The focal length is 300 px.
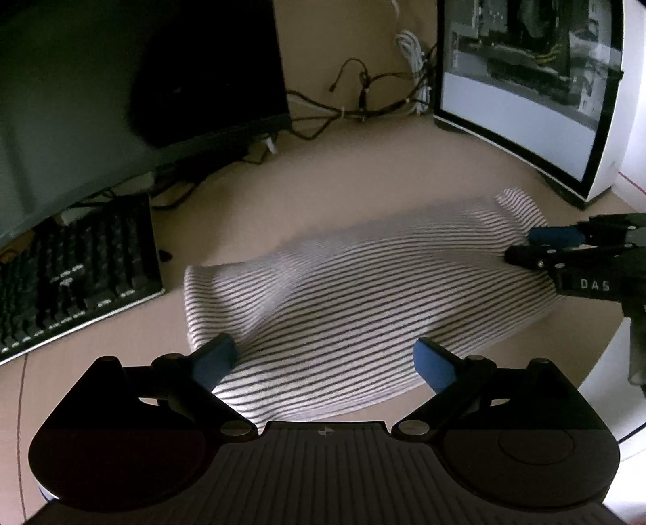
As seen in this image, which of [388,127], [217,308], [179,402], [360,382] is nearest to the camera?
[179,402]

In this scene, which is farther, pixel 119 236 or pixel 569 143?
pixel 569 143

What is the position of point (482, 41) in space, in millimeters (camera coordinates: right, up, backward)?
(264, 382, -349)

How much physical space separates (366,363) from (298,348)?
0.034 metres

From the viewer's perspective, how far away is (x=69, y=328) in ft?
0.690

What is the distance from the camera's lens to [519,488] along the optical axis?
0.036m

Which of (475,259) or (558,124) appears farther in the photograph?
(558,124)

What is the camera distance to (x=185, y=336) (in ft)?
0.724

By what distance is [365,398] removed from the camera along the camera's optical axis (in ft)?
0.463

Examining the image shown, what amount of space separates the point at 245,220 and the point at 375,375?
0.244 m

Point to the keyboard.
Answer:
[72, 279]

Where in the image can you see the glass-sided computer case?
[525,80]

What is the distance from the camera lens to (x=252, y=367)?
0.448 ft

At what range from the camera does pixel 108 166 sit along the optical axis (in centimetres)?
23.9

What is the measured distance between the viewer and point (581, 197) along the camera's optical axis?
0.311 m

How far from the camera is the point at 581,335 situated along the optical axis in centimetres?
19.2

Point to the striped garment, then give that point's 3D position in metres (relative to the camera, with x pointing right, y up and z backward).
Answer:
[363,299], at (0.021, -0.016, -0.163)

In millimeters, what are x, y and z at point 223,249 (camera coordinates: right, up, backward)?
(-102, 20, -296)

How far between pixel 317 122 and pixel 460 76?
285 millimetres

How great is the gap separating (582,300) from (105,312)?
453mm

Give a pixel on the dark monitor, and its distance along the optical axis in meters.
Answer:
[121, 89], 0.203 meters
